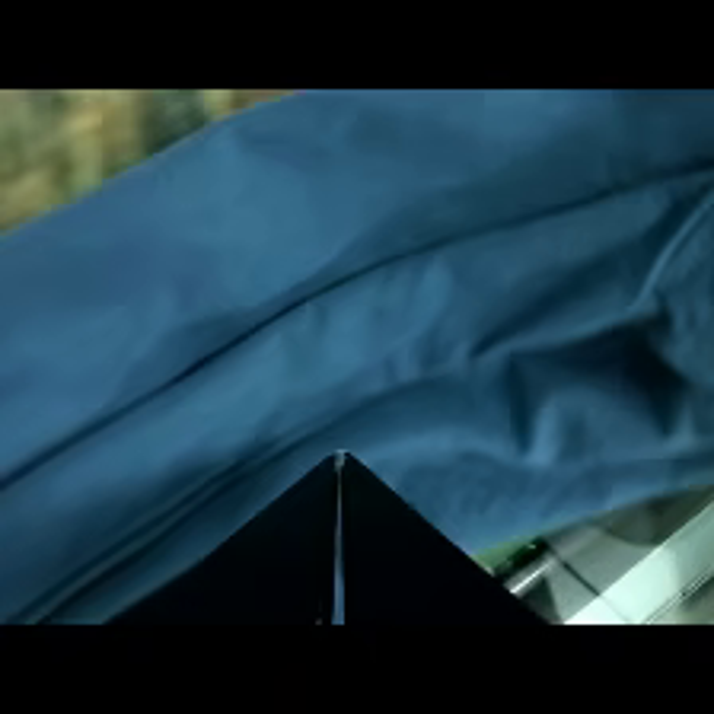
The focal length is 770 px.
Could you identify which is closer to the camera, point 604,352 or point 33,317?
point 33,317

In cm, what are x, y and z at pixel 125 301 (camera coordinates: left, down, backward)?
(5.1, -1.7, -18.9)

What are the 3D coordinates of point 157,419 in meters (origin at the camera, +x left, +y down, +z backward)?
(0.046, 0.013, -0.202)

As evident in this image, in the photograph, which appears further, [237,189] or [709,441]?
[709,441]

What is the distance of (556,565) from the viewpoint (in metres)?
0.305

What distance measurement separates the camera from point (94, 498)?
7.85 inches

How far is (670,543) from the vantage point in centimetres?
33.7

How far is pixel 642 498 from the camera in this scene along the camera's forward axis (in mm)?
318

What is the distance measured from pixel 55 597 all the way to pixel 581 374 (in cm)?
18.9

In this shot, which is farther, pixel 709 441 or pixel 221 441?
pixel 709 441

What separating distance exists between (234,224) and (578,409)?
15.2cm

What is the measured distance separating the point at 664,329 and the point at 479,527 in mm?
103

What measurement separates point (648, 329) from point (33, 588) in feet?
0.737

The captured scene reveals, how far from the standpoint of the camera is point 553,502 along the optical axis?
0.289 m

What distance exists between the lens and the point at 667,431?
31.0cm

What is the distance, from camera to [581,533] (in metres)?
0.307

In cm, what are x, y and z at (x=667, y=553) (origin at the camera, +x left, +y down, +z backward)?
(-14.8, 8.2, -33.9)

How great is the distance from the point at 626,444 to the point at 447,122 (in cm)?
15.4

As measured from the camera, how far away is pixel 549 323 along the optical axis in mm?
260

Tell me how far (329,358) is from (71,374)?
0.232ft

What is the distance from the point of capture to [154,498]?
0.207m
